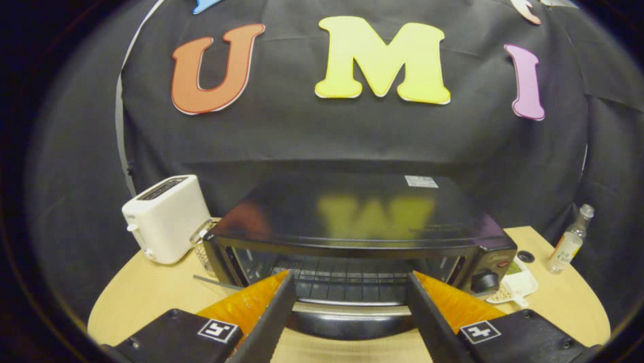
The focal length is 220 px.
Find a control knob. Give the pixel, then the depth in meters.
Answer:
(485, 279), 0.164 meters

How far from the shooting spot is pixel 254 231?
211mm

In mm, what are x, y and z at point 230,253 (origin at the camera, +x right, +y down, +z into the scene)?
(-106, 88, 217)

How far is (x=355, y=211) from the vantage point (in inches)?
9.72

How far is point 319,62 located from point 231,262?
52.9 centimetres

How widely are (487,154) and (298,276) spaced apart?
1.962 feet

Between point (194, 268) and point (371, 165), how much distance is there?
1.665 ft

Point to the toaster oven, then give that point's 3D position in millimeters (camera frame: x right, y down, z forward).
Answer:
(358,237), at (33, 59, 194)

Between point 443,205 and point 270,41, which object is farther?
point 270,41

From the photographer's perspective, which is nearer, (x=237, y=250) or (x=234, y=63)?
(x=237, y=250)

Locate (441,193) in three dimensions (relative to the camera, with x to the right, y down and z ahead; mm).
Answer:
(173, 18, 284)

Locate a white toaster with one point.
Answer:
(166,216)

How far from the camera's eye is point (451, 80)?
1.481 ft

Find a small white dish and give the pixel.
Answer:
[515,288]

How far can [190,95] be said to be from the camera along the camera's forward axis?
511mm

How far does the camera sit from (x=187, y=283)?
0.333 metres

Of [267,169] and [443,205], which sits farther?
[267,169]

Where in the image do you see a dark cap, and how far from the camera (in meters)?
(526, 256), 0.321 meters

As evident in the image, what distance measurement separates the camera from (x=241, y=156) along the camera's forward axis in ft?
1.808

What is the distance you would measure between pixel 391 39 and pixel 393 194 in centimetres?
49.2

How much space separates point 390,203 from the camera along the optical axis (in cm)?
25.9

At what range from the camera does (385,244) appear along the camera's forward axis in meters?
0.180

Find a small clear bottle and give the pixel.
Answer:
(569, 242)
